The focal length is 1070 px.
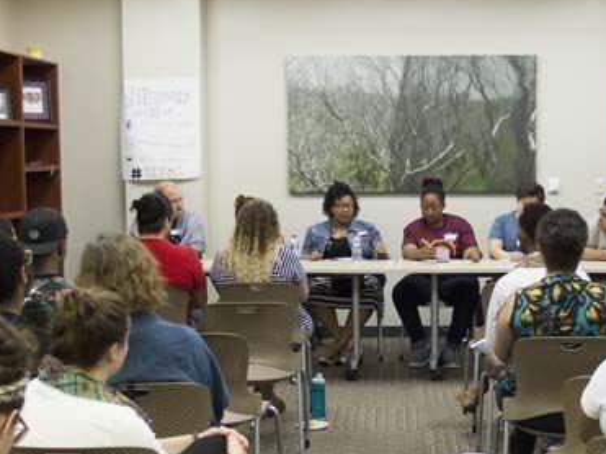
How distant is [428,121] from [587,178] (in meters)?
1.31

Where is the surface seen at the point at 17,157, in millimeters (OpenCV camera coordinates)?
(-1888, -458, 7253)

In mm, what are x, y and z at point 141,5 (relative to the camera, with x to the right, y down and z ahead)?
(-1202, -1653, 8124)

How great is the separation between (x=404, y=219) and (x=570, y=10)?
206 cm

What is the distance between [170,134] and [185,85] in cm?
39

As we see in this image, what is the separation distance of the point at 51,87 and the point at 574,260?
520cm

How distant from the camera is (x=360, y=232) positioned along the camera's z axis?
23.6ft

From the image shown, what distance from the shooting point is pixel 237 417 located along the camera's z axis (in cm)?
360

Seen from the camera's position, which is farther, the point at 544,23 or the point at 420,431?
the point at 544,23

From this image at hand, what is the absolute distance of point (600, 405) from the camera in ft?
8.37

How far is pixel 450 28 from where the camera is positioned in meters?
8.16

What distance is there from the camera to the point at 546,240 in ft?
12.1

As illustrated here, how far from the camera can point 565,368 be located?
3510mm

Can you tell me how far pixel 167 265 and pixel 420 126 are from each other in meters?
3.70

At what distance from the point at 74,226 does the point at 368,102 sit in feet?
8.23

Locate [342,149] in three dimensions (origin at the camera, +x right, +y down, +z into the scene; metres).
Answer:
(0.31, -0.60, 8.26)

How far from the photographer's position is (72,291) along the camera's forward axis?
2567mm

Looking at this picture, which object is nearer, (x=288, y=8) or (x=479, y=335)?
(x=479, y=335)

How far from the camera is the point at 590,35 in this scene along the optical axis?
318 inches

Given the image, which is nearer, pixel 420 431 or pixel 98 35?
pixel 420 431

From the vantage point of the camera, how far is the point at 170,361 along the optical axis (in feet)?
10.3

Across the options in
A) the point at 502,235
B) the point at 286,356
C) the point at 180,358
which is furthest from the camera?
the point at 502,235

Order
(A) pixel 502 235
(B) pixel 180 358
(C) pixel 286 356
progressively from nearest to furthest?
(B) pixel 180 358
(C) pixel 286 356
(A) pixel 502 235
